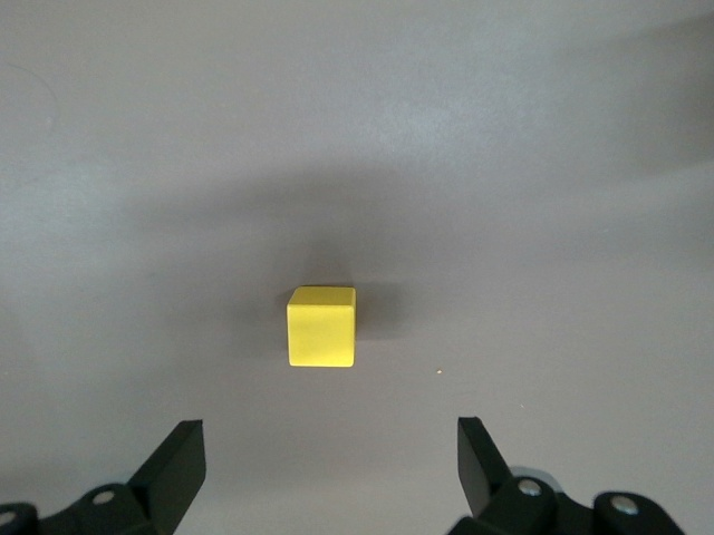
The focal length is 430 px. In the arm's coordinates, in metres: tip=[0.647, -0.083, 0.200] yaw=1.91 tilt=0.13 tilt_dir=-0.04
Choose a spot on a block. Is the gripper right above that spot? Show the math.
Block: at (322, 327)
Going straight down, the gripper lands at: (354, 292)
Gap right in the image ≈ -0.022 m
Gap up in the image ≈ -0.019 m
Image right, in the arm's axes = (cos(yaw), sin(yaw)) = (cos(1.91), sin(1.91)) = (-0.333, 0.943)
Image up, in the arm's axes = (-sin(yaw), cos(yaw)) = (-0.943, -0.333)
Move = gap right × image right + gap up × image up = -0.022 × (-0.333, 0.943) + (-0.019) × (-0.943, -0.333) = (0.025, -0.014) m
New position = tip + move = (0.647, -0.083) + (0.025, -0.014) = (0.672, -0.097) m
Distance to move = √(0.025² + (-0.014)²) = 0.029 m
Lined up (within 0.02 m)? 0.029 ≥ 0.02, so no
